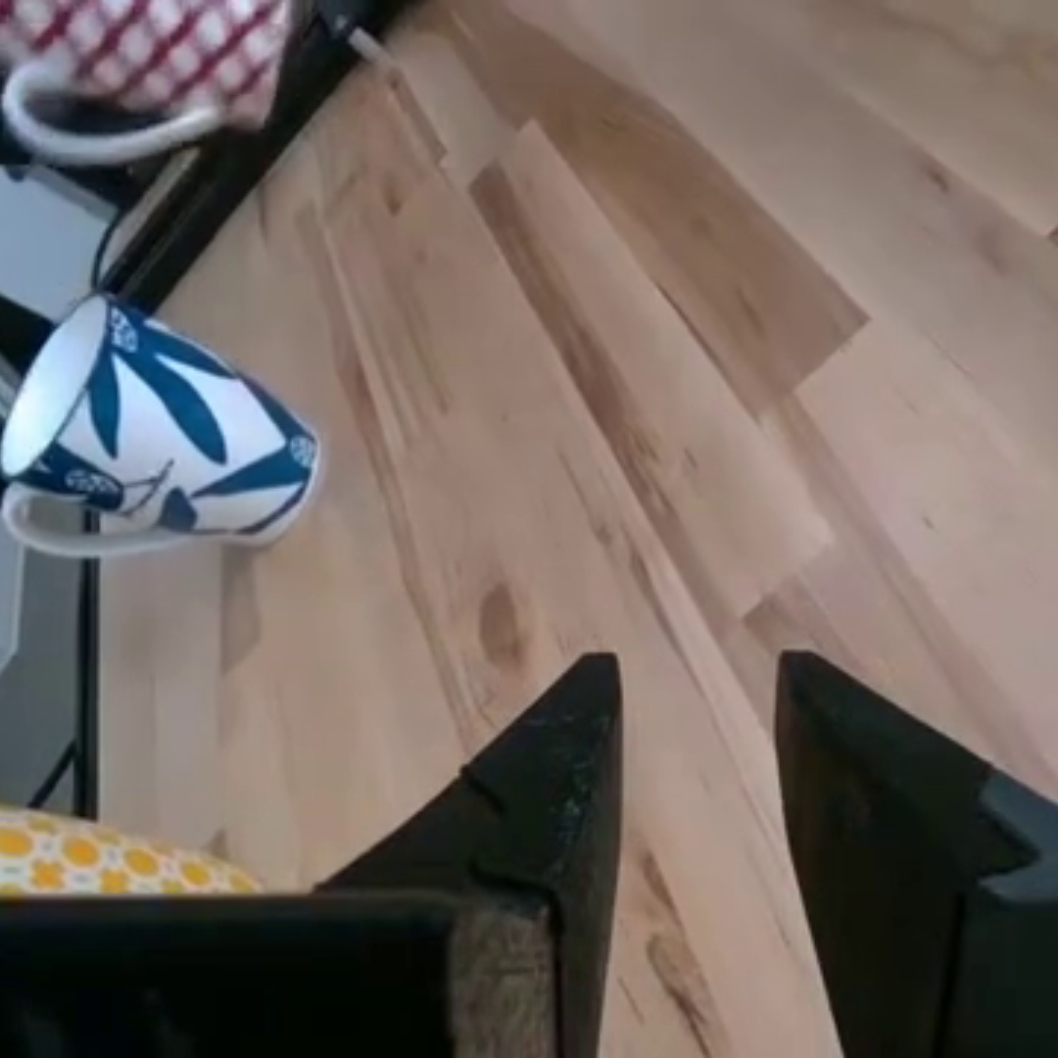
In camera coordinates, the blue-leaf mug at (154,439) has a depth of 372 mm.
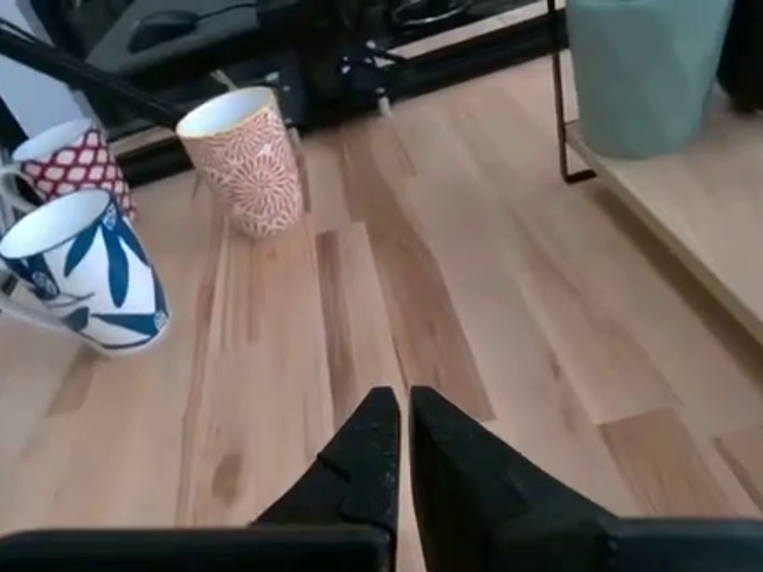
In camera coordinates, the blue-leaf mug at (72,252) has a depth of 361 mm.
